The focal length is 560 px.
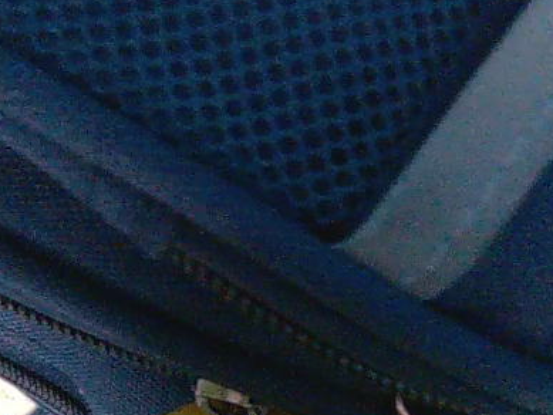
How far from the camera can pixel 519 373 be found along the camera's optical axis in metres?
0.069

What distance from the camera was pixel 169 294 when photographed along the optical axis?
7.1cm

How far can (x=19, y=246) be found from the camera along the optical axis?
70 millimetres

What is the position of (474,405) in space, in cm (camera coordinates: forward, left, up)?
(7.0, -2.5, -2.5)

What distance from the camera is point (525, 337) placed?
0.072 m

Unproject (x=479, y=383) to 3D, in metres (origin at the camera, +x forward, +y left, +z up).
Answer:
(0.068, -0.025, -0.021)

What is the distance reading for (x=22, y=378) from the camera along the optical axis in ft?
0.497

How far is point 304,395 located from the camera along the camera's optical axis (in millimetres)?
75

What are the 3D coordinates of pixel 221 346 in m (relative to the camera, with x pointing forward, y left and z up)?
(0.074, 0.007, -0.019)

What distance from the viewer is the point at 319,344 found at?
0.227 ft

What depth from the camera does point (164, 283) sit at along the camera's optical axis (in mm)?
71

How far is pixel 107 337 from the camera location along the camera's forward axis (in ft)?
0.243
